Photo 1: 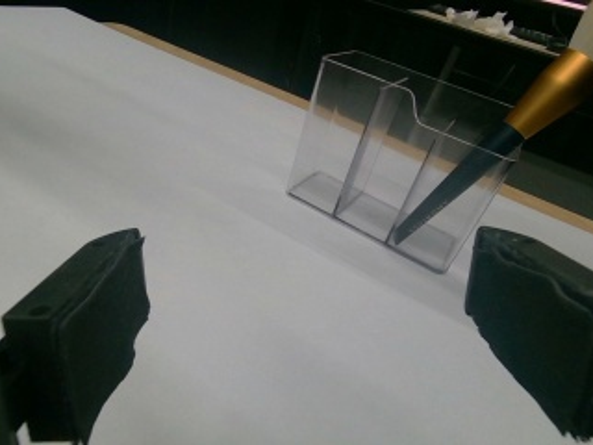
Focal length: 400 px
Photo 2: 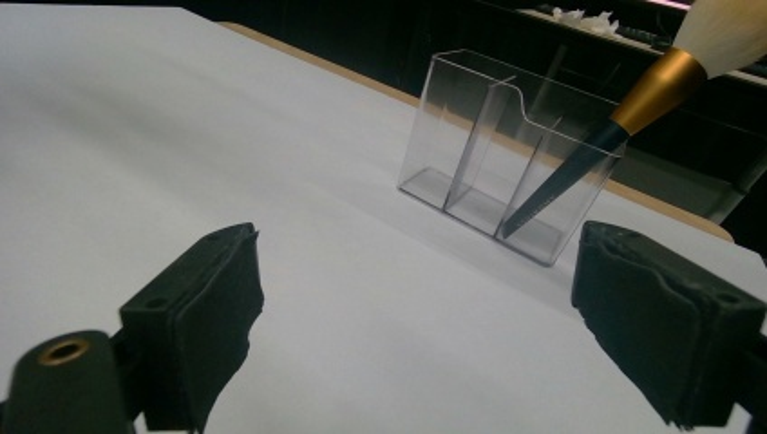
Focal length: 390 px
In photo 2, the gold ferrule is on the right.
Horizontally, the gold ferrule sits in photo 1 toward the right.
